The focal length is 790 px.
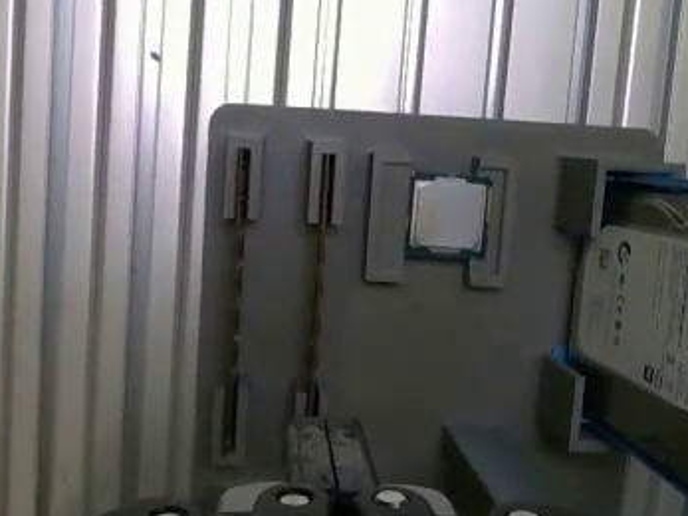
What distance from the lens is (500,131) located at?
362mm

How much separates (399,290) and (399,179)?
0.171 ft

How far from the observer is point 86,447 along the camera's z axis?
365 millimetres

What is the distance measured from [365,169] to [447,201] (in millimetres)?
39

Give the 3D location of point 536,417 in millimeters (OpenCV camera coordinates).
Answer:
(90, 75, 384)

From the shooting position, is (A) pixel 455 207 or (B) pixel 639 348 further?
(A) pixel 455 207

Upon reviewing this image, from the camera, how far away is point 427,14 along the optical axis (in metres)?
0.36

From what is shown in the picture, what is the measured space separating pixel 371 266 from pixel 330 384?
0.06m

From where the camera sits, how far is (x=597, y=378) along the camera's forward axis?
0.35m

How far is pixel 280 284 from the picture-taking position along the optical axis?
358 millimetres

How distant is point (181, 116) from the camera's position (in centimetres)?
34.9

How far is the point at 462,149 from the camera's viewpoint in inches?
14.13

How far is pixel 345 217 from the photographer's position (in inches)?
14.01

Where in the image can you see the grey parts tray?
(425, 358)

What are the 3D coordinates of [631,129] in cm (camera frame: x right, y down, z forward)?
(13.2, -5.9, 37.3)

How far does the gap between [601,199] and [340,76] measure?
0.12m

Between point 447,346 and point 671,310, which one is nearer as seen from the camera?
point 671,310

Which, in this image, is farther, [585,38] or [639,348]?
[585,38]
